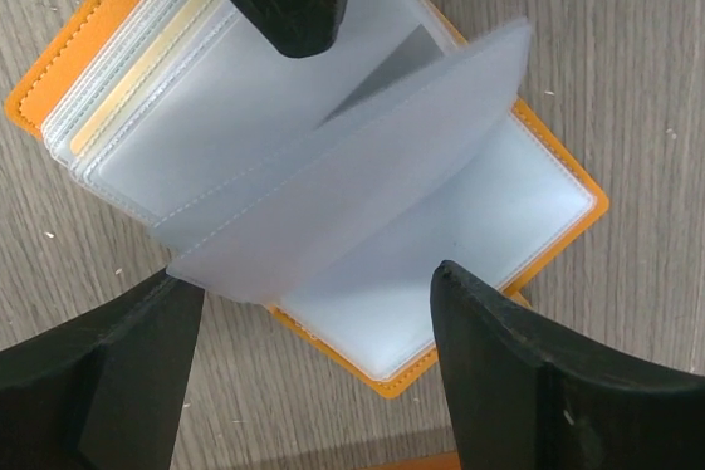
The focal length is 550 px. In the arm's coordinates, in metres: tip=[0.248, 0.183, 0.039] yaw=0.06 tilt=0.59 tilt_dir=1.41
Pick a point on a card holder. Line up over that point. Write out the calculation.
Card holder: at (347, 166)
Going straight down, the gripper lands at: (311, 264)
Offset right in the image: about 0.009 m
Offset up in the image: about 0.030 m
Image right, in the arm's axes = (cos(yaw), sin(yaw)) = (cos(0.06), sin(0.06)) = (0.998, 0.060)
Image up, in the arm's axes = (-sin(yaw), cos(yaw)) = (-0.060, 0.998)
Move = offset right * image right + offset up * image up = 0.009 * (0.998, 0.060) + 0.030 * (-0.060, 0.998) = (0.007, 0.030) m
New position = tip + move = (0.248, 0.183) + (0.007, 0.030) = (0.255, 0.213) m
Length of the move = sqrt(0.007^2 + 0.030^2) = 0.031 m
Lined up before moving (within 0.02 m)? 0.031 >= 0.02, so no
